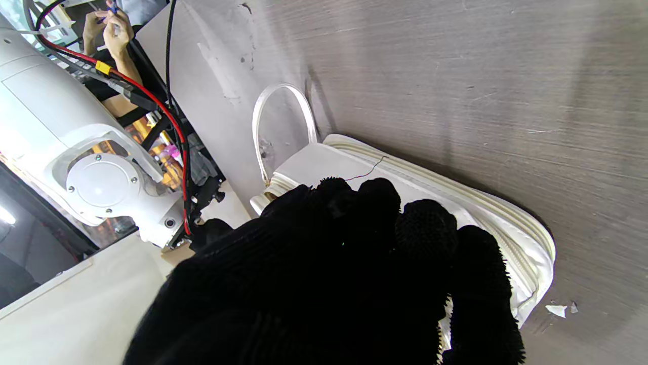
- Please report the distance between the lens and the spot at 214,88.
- 20.5 in
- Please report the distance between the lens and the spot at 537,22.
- 4.7 in
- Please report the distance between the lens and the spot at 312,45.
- 9.4 in
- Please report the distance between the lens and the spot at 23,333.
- 26.9 in
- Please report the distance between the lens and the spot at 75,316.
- 28.7 in
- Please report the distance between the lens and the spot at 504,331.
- 3.4 in
